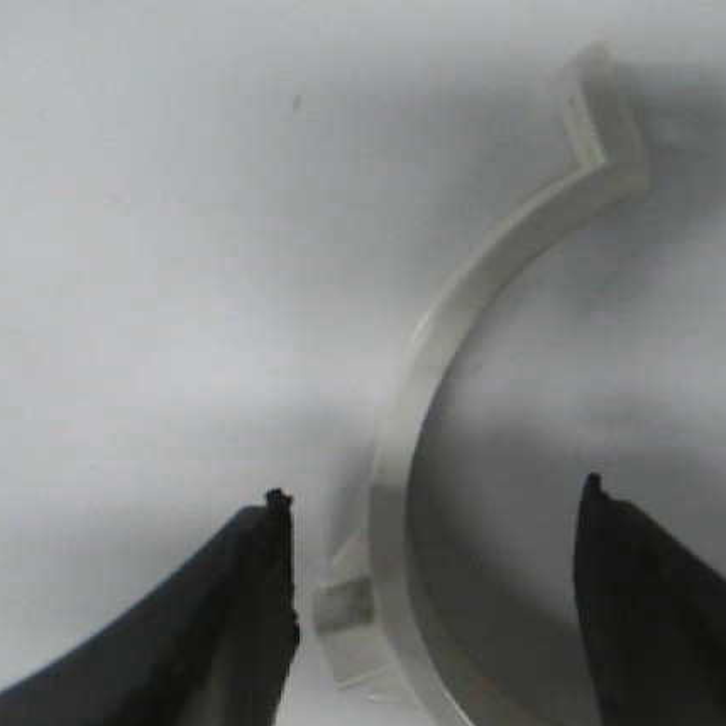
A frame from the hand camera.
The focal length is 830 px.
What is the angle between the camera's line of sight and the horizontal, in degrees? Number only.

78

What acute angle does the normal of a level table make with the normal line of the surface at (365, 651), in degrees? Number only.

28

